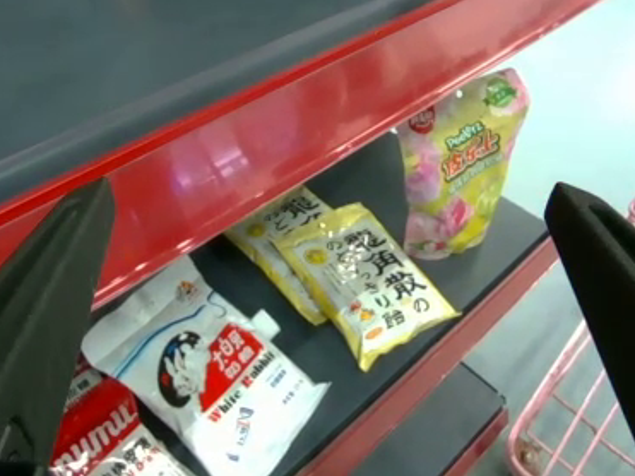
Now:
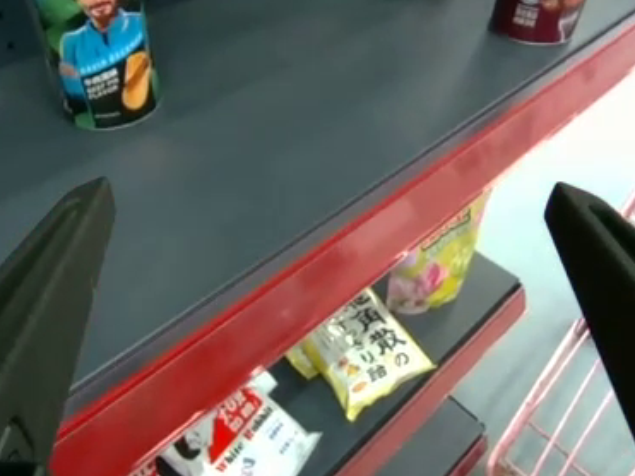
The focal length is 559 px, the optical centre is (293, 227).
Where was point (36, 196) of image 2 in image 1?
out of view
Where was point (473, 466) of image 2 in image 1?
[492, 442]
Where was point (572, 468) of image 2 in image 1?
[601, 444]
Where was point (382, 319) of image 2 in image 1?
[399, 262]
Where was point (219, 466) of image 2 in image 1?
[212, 415]
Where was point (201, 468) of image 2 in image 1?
[191, 417]
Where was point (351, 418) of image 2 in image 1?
[365, 368]
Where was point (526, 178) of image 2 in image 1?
[544, 149]
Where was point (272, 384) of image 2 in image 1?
[275, 329]
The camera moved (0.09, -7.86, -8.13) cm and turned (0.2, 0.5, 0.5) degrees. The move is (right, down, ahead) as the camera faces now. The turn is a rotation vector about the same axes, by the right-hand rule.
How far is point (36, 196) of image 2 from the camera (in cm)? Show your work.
In image 1: out of view, so can't triangulate
Depth ≈ 33.1 cm
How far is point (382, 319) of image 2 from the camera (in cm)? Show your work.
In image 1: (399, 262)
Lens distortion: small
With the camera's turn undone = (399, 262) rotated by (-0.2, -0.5, -0.5) degrees = (394, 263)
Parallax in y = 263 − 319 = -56 px
Pixels from centre = 263 − 227 = 36 px
Depth = (focal length × move down − pixels from centre × move ahead) / parallax = (559 × (-7.86) − 36 × (-8.13)) / (-56) = (-4393.74 − (-292.68)) / (-56) = -4101.06 / (-56) = 73.2 cm
